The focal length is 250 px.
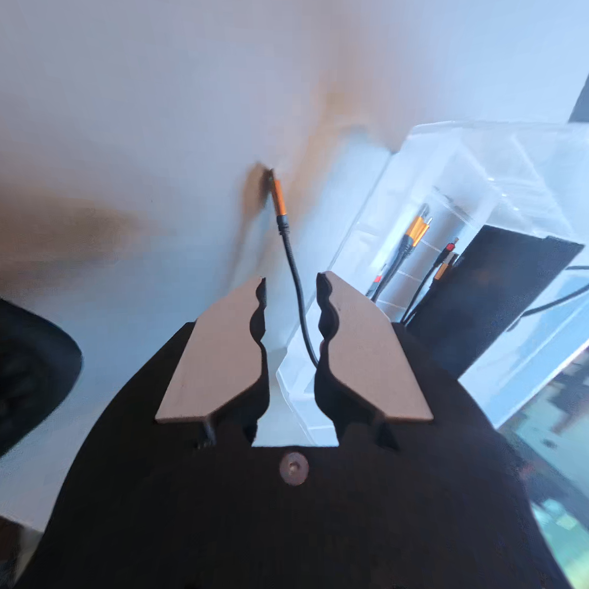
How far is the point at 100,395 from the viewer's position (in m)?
0.189

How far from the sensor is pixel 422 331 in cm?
27.3

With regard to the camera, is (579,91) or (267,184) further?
(579,91)

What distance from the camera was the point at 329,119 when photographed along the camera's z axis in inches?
5.96

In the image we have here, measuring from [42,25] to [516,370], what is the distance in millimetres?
469

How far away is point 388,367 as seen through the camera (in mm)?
76

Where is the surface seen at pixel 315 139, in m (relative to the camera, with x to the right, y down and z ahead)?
(0.013, -0.097, 0.154)

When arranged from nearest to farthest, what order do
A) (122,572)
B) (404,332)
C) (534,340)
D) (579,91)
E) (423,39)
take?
(122,572) → (404,332) → (423,39) → (579,91) → (534,340)

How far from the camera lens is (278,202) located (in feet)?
0.499

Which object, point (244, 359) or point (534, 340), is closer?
point (244, 359)

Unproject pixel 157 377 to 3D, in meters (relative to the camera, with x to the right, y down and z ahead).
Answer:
(-0.040, 0.024, 0.072)

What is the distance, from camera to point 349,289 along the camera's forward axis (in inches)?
4.46

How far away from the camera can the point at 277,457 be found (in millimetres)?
51

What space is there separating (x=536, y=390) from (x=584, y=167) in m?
0.273

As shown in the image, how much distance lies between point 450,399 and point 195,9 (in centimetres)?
18.1

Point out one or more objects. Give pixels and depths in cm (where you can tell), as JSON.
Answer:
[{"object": "black braided USB cable", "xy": [294, 280]}, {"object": "clear plastic box", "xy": [478, 165]}, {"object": "black block", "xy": [497, 286], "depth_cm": 22.1}]

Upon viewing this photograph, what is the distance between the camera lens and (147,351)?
0.185m

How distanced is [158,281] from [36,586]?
143mm
